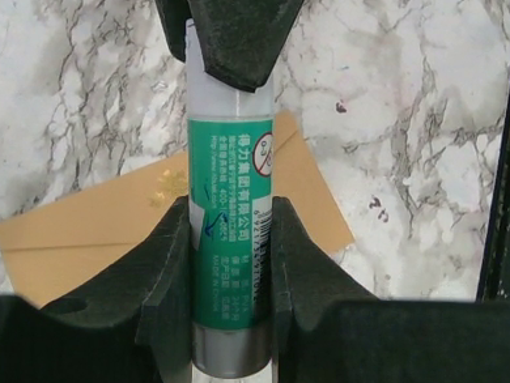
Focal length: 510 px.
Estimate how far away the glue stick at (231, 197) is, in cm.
11.3
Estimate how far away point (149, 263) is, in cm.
9.4
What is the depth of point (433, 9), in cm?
46.3
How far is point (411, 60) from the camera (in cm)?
43.9
